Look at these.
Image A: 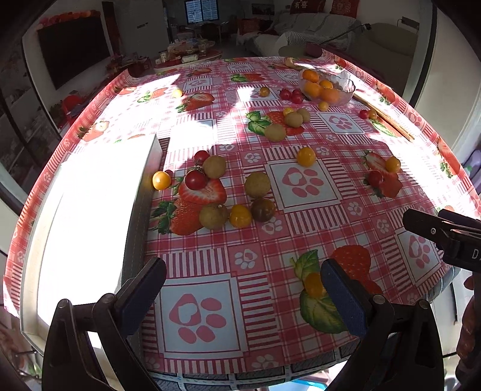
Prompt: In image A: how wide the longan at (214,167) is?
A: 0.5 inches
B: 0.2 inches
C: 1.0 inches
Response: C

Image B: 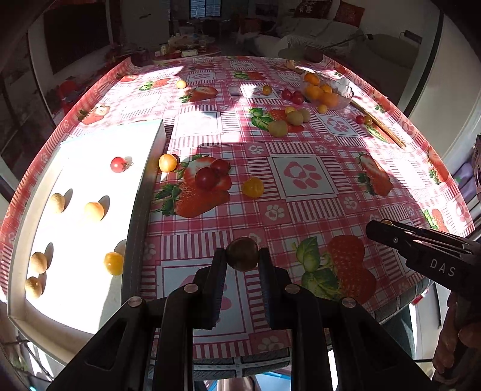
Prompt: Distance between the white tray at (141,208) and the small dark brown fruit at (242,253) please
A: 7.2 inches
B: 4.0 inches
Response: B

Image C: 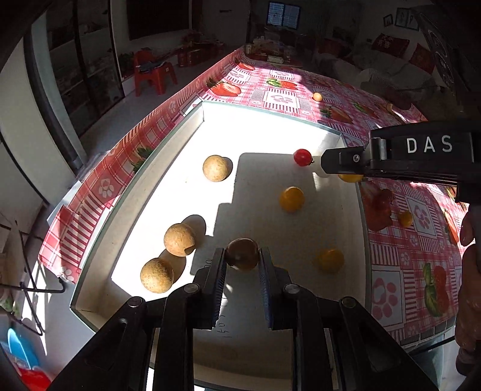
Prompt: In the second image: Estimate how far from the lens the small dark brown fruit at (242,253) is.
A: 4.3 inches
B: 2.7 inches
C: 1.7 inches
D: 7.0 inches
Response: A

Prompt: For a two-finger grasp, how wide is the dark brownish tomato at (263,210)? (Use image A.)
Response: 0.9 inches

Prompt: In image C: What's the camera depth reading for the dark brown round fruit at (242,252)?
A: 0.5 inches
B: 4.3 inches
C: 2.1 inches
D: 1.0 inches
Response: B

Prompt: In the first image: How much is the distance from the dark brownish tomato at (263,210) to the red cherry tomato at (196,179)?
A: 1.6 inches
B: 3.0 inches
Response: B

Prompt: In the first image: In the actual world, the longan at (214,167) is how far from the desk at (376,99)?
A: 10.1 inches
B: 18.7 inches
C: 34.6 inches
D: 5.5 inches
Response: B

